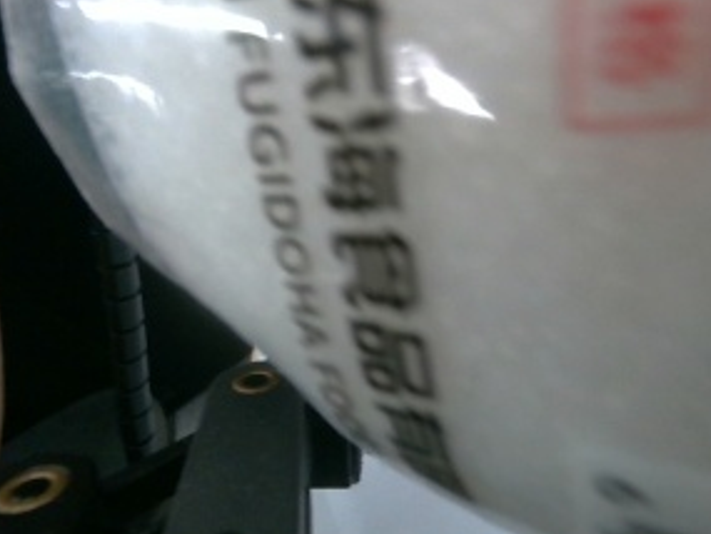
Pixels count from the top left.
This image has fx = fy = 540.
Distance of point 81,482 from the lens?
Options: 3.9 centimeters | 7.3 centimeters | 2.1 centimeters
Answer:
7.3 centimeters
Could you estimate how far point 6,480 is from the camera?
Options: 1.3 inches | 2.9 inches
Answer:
2.9 inches
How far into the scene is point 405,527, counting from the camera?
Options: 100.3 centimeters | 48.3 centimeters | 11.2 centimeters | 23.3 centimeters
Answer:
23.3 centimeters
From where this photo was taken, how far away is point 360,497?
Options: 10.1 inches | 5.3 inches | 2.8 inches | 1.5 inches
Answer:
10.1 inches
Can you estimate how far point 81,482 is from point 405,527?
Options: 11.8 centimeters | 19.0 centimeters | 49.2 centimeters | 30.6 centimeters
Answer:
19.0 centimeters
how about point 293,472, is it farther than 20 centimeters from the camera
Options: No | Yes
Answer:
No
